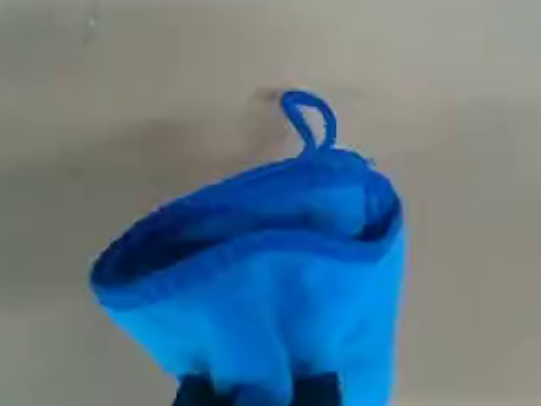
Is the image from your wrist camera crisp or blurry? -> Somewhat blurry
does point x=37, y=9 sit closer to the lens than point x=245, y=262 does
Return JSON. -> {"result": false}
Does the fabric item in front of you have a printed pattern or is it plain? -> Plain, with no printed pattern
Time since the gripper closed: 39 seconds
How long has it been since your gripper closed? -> 39 seconds
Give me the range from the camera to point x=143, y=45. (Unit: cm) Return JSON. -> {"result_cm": 26.9}
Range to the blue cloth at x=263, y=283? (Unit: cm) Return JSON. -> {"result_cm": 12.8}
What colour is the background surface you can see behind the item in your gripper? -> The background is a dull greyish beige.
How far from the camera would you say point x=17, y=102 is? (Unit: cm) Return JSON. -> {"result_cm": 27.8}
